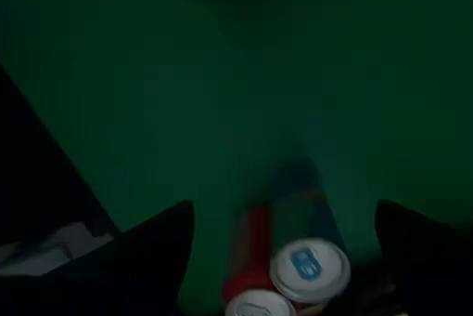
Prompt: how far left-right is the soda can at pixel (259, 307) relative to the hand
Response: left: 3 mm

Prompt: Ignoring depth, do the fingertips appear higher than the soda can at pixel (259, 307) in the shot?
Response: yes

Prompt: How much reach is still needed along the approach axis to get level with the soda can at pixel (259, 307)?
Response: 77 mm

